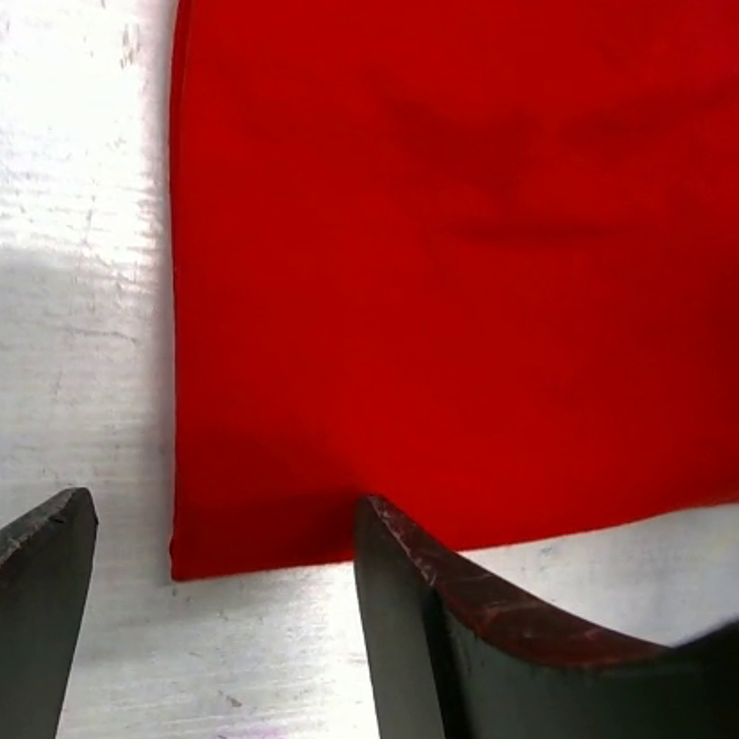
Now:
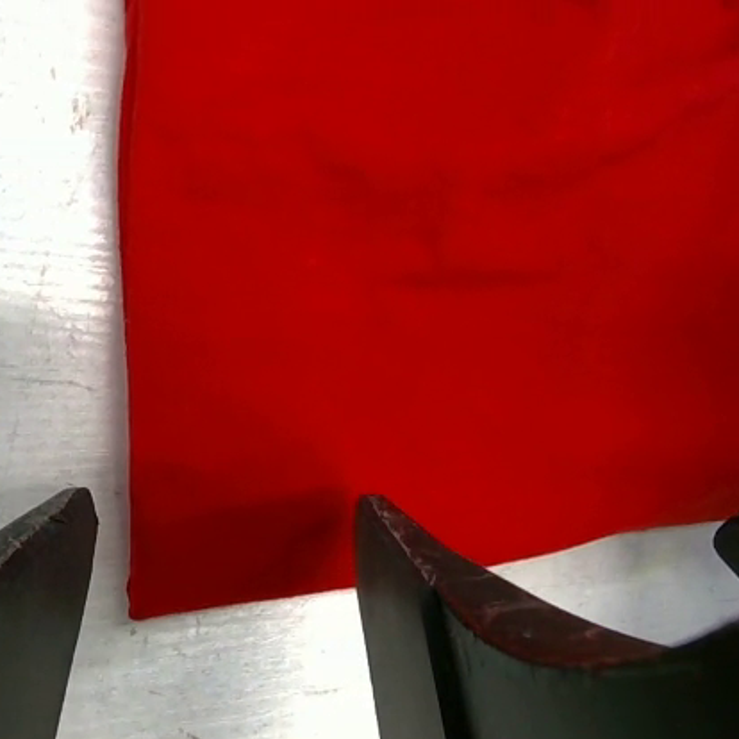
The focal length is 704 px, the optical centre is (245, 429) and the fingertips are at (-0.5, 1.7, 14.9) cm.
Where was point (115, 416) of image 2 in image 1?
[161, 370]
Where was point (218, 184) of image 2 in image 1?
[275, 127]
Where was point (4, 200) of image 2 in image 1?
[50, 140]
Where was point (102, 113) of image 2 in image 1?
[154, 46]
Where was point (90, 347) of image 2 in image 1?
[136, 297]
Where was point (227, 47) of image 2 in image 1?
out of view
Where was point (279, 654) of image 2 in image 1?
[323, 620]
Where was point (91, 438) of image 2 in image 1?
[137, 392]
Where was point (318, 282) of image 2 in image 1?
[377, 235]
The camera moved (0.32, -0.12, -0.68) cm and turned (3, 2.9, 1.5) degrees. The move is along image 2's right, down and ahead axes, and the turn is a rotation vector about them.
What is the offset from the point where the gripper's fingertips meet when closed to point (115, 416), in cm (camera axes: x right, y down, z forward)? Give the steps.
In image 1: (161, 370)
Lens distortion: small
With the camera's turn undone = (161, 370) rotated by (-3, -2.9, -1.5) degrees = (124, 409)
Shift in x = 124 - 115 = 9 px, too small to triangulate
Depth ≈ 16.1 cm
Right of the camera = (x - centre x) * depth / focal length = (115 - 245) * 16.1 / 704 = -3.0 cm
Down from the camera = (y - centre y) * depth / focal length = (416 - 429) * 16.1 / 704 = -0.3 cm
Offset = (right, down, depth) - fingertips = (-3.0, -0.3, 16.1) - (-0.5, 1.7, 14.9) = (-2.5, -2.0, 1.2) cm
Would the fingertips close on that exact spot? no
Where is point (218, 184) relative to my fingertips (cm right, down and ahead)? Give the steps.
In image 1: (275, 127)
Lens distortion: small, but the shift is too small to rely on once the turn is undone
Depth ≈ 16.0 cm
Right of the camera = (x - centre x) * depth / focal length = (218 - 245) * 16.0 / 704 = -0.6 cm
Down from the camera = (y - centre y) * depth / focal length = (184 - 429) * 16.0 / 704 = -5.6 cm
Offset = (right, down, depth) - fingertips = (-0.6, -5.6, 16.0) - (-0.5, 1.7, 14.9) = (-0.1, -7.3, 1.1) cm
Would the fingertips close on that exact spot? no
